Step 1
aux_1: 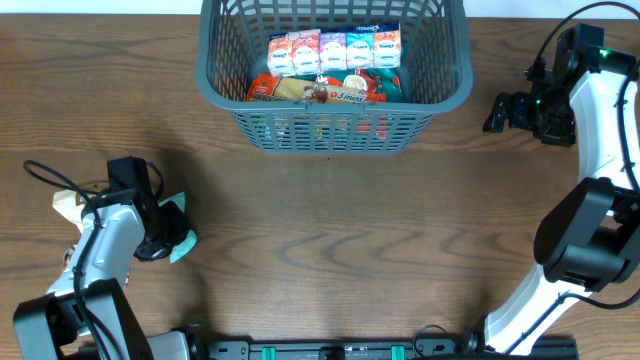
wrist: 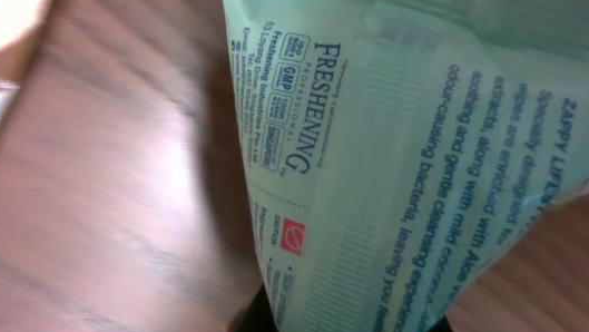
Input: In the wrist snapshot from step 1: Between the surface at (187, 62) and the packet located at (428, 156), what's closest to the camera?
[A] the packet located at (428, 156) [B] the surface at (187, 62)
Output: [A]
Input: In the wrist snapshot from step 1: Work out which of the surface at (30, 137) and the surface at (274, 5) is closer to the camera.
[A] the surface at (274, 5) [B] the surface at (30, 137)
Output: [A]
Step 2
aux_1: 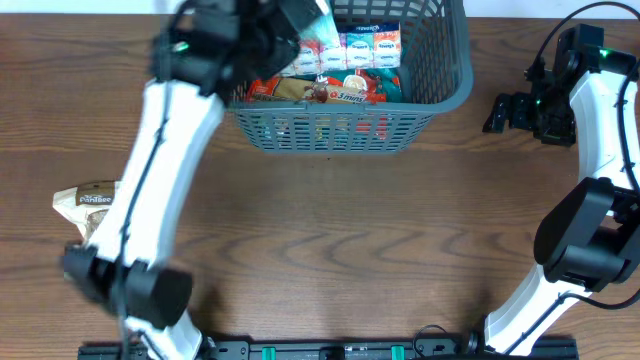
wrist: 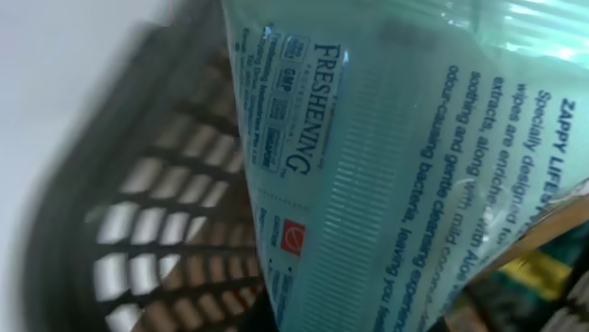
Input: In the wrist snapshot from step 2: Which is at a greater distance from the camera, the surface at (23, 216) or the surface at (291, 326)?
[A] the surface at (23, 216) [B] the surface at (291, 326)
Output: [A]
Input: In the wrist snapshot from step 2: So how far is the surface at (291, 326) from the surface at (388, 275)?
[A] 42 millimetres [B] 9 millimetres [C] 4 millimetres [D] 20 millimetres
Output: [D]
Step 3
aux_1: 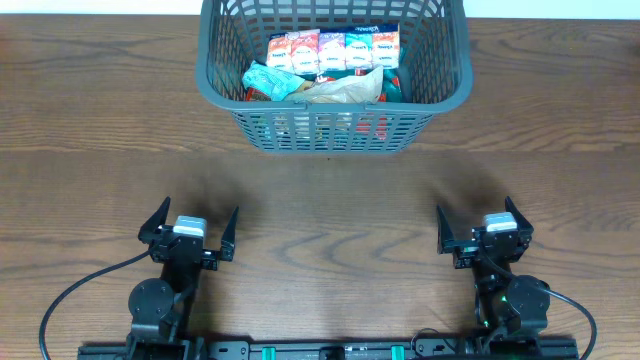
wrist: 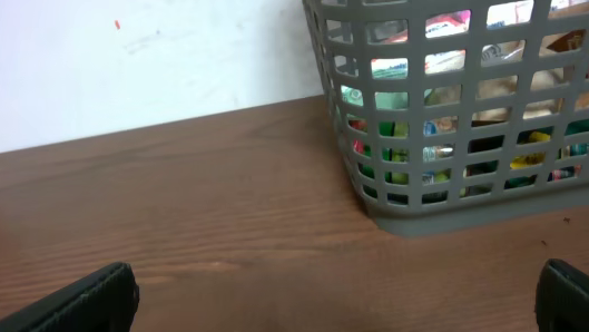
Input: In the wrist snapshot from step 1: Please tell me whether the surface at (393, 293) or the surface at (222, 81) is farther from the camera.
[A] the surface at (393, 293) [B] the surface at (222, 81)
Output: [B]
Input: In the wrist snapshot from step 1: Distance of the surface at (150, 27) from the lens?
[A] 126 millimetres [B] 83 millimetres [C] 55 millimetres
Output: [B]
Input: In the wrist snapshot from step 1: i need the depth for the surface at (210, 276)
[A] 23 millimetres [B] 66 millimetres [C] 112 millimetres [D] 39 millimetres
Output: [C]
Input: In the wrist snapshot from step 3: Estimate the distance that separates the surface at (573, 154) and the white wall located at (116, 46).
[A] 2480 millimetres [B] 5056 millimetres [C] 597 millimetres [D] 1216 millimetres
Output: [C]
